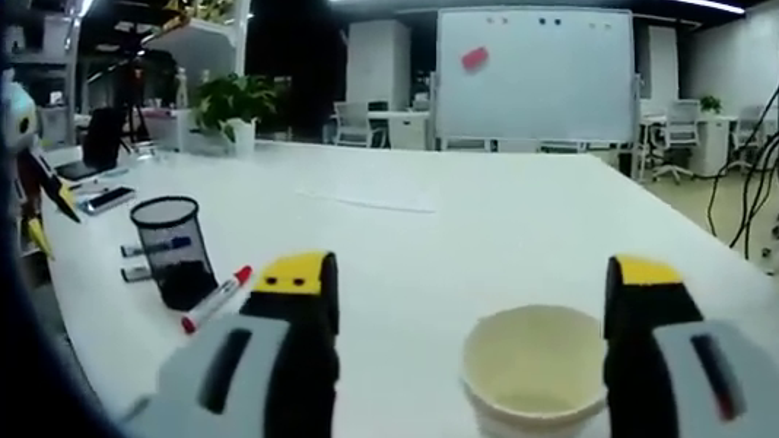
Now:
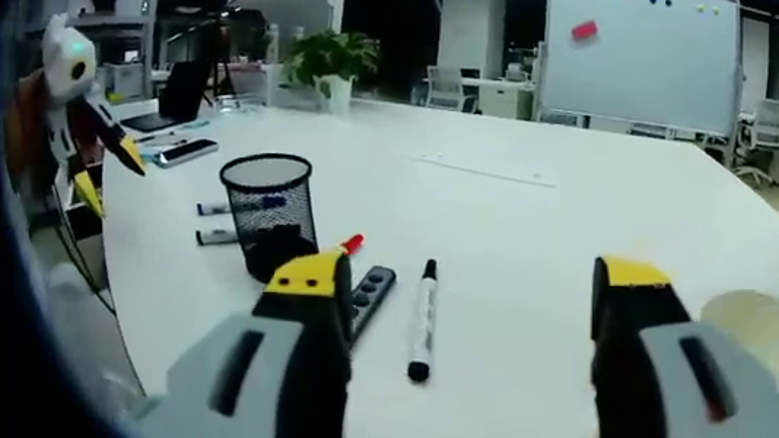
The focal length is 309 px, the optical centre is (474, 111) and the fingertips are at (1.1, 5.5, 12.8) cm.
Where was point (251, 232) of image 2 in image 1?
[163, 269]
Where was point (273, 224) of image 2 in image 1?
[179, 260]
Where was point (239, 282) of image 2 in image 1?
[159, 312]
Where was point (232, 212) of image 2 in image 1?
[146, 252]
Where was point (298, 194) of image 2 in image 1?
[191, 232]
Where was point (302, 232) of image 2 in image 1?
[205, 267]
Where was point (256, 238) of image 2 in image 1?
[166, 274]
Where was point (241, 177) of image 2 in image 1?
[146, 216]
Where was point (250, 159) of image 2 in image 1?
[154, 202]
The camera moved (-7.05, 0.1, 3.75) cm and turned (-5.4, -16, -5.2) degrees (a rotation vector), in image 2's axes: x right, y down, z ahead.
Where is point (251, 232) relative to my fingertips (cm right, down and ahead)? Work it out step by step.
In image 1: (163, 269)
Lens distortion: too large to triangulate
Depth ~ 18.6 cm
Right of the camera ~ -18.0 cm
Down from the camera ~ 9.8 cm
Offset = (right, down, depth) - fingertips = (-18.0, 9.8, 18.6) - (1.1, 5.5, 12.8) = (-19.1, 4.3, 5.8) cm
Would closing now pinch that exact spot? no
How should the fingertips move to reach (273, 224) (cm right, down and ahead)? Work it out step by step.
In image 1: (179, 260)
Lens distortion: too large to triangulate
Depth ~ 19.3 cm
Right of the camera ~ -15.8 cm
Down from the camera ~ 8.9 cm
Offset = (right, down, depth) - fingertips = (-15.8, 8.9, 19.3) - (1.1, 5.5, 12.8) = (-16.9, 3.4, 6.5) cm
Would closing now pinch that exact spot? no
